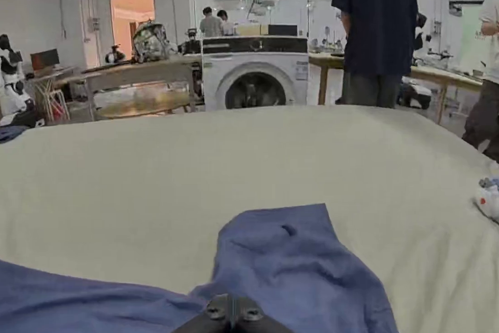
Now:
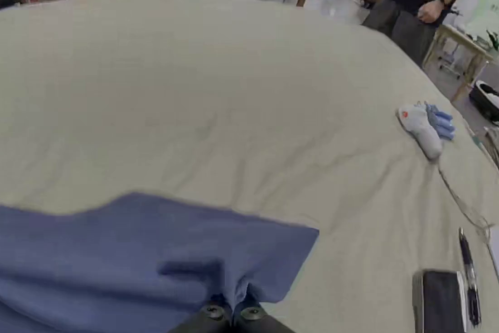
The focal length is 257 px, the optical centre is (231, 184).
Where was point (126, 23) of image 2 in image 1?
[182, 153]
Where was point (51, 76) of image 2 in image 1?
[122, 228]
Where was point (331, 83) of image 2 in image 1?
[414, 191]
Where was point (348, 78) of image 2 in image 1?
[422, 179]
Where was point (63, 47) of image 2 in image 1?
[121, 186]
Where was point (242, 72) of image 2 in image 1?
[338, 204]
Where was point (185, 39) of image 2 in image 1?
[259, 170]
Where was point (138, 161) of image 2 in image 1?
out of view
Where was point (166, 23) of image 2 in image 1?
[227, 151]
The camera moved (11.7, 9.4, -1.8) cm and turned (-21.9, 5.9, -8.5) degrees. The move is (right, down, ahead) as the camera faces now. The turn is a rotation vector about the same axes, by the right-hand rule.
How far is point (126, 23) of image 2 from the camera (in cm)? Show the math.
In image 1: (182, 153)
Lens distortion: too large to triangulate
Depth by eye ~ 51.9 cm
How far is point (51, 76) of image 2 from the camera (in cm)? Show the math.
In image 1: (122, 228)
Lens distortion: too large to triangulate
Depth by eye ~ 35.7 cm
